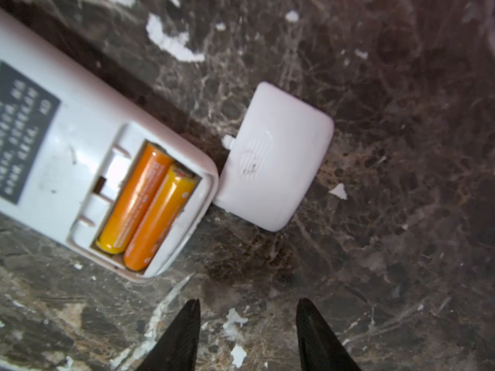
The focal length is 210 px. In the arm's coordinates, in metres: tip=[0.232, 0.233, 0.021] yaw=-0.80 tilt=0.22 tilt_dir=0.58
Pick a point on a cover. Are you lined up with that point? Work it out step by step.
Cover: at (274, 157)
Spot straight below the gripper: (243, 294)
Gap right in the image ≈ 0.012 m
Gap up in the image ≈ 0.065 m
Image right, in the arm's axes = (cos(yaw), sin(yaw)) = (cos(-0.80), sin(-0.80)) = (0.697, -0.717)
Image up, in the arm's axes = (-sin(yaw), cos(yaw)) = (0.717, 0.697)
Move = gap right × image right + gap up × image up = 0.012 × (0.697, -0.717) + 0.065 × (0.717, 0.697) = (0.055, 0.037) m
Goal = tip + move = (0.232, 0.233) + (0.055, 0.037) = (0.287, 0.270) m
Length of the move = √(0.055² + 0.037²) = 0.066 m
Lined up (within 0.02 m)? 0.066 ≥ 0.02, so no
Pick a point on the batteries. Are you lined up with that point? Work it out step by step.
Batteries: at (145, 206)
Spot straight below the gripper: (243, 294)
Gap right in the image ≈ -0.035 m
Gap up in the image ≈ 0.050 m
Image right, in the arm's axes = (cos(yaw), sin(yaw)) = (cos(-0.80), sin(-0.80)) = (0.697, -0.717)
Image up, in the arm's axes = (-sin(yaw), cos(yaw)) = (0.717, 0.697)
Move = gap right × image right + gap up × image up = -0.035 × (0.697, -0.717) + 0.050 × (0.717, 0.697) = (0.011, 0.060) m
Goal = tip + move = (0.232, 0.233) + (0.011, 0.060) = (0.243, 0.293) m
Length of the move = √(0.011² + 0.060²) = 0.061 m
Lined up (within 0.02 m)? 0.061 ≥ 0.02, so no
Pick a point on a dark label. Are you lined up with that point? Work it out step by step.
Dark label: at (10, 131)
Spot straight below the gripper: (243, 294)
Gap right in the image ≈ -0.070 m
Gap up in the image ≈ 0.073 m
Image right, in the arm's axes = (cos(yaw), sin(yaw)) = (cos(-0.80), sin(-0.80)) = (0.697, -0.717)
Image up, in the arm's axes = (-sin(yaw), cos(yaw)) = (0.717, 0.697)
Move = gap right × image right + gap up × image up = -0.070 × (0.697, -0.717) + 0.073 × (0.717, 0.697) = (0.004, 0.101) m
Goal = tip + move = (0.232, 0.233) + (0.004, 0.101) = (0.236, 0.334) m
Length of the move = √(0.004² + 0.101²) = 0.101 m
Lined up (within 0.02 m)? 0.101 ≥ 0.02, so no
